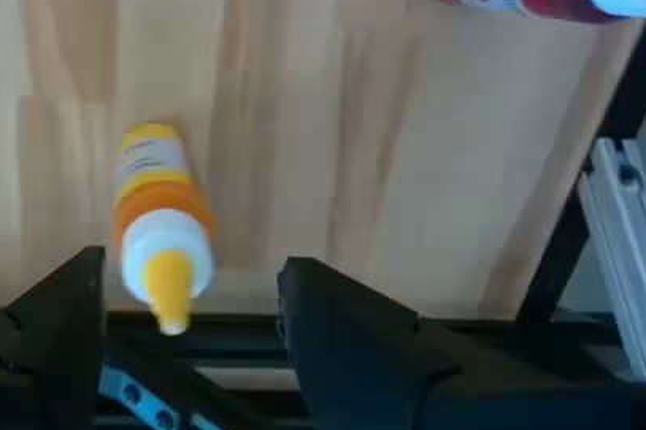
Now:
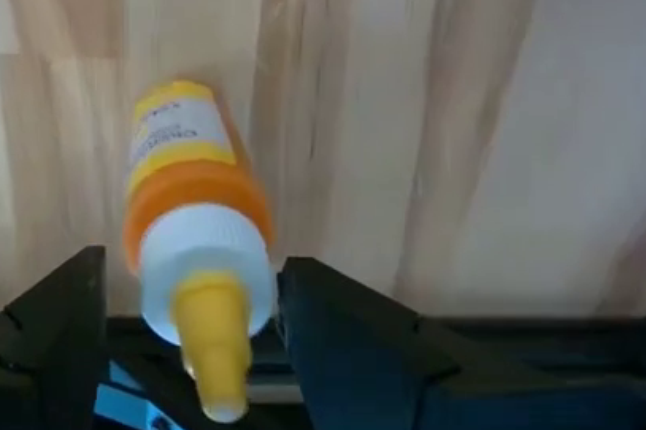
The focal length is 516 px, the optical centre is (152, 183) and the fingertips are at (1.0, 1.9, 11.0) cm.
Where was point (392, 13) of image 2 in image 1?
[312, 80]
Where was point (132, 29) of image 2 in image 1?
[120, 83]
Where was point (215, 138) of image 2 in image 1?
[179, 168]
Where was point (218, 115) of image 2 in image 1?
[182, 151]
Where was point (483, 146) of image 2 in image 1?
[382, 183]
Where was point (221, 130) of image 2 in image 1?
[183, 163]
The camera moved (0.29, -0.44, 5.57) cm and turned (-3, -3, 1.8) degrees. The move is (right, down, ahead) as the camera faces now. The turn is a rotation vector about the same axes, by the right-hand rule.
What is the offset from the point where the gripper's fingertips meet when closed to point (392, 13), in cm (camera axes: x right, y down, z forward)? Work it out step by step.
Match in image 1: (312, 80)
Lens distortion: small
With the camera's turn undone = (312, 80) rotated by (3, 3, -1.8) degrees = (340, 44)
Shift in x = 340 − 392 = -52 px
Pixels from centre = 340 − 152 = 188 px
Depth = (focal length × move right − pixels from centre × move ahead) / shift = (516 × 0.29 − 188 × 5.57) / (-52) = (149.64 − 1047.16) / (-52) = -897.52 / (-52) = 17.3 cm
Right of the camera ≈ 8.2 cm
Down from the camera ≈ -5.8 cm
Offset = (right, down, depth) − fingertips = (8.2, -5.8, 17.3) − (1.0, 1.9, 11.0) = (7.2, -7.7, 6.3) cm
If I closed now, would that point be between the fingertips? no
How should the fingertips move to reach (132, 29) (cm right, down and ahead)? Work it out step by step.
Match in image 1: (120, 83)
Lens distortion: small
With the camera's turn undone = (120, 83) rotated by (3, 3, -1.8) degrees = (143, 56)
Shift in y = 56 − 29 = 27 px
Pixels from centre = 56 − 183 = -127 px
Depth = (focal length × move down − pixels from centre × move ahead) / shift = (516 × (-0.44) − (-127) × 5.57) / 27 = (-227.04 − (-707.39)) / 27 = 480.35 / 27 = 17.8 cm
Right of the camera = (x − centre x) × depth / focal length = (132 − 152) × 17.8 / 516 = -0.7 cm
Down from the camera = (y − centre y) × depth / focal length = (29 − 183) × 17.8 / 516 = -5.3 cm
Offset = (right, down, depth) − fingertips = (-0.7, -5.3, 17.8) − (1.0, 1.9, 11.0) = (-1.7, -7.2, 6.8) cm
If I closed now, would that point be between the fingertips? no
